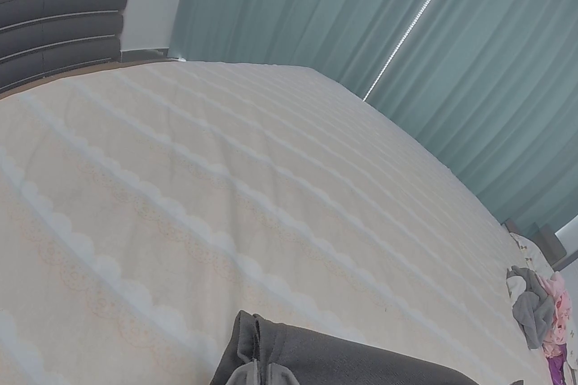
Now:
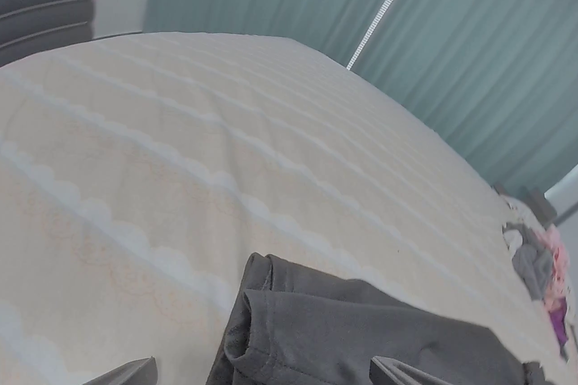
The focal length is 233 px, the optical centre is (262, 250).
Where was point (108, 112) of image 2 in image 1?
[123, 160]
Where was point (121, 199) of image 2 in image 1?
[130, 256]
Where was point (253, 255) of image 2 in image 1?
[241, 313]
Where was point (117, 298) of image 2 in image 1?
[123, 349]
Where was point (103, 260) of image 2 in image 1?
[112, 314]
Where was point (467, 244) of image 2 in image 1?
[463, 295]
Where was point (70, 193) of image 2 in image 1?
[86, 246]
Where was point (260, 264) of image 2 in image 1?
[247, 323]
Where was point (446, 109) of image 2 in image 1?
[461, 143]
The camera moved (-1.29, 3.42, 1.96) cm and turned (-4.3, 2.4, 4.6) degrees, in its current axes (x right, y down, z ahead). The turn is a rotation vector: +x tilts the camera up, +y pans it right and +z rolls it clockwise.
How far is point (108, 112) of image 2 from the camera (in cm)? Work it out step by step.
In image 1: (123, 160)
Lens distortion: too large to triangulate
Depth ~ 17.4 cm
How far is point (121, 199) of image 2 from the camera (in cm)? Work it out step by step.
In image 1: (130, 256)
Lens distortion: too large to triangulate
Depth ~ 13.4 cm
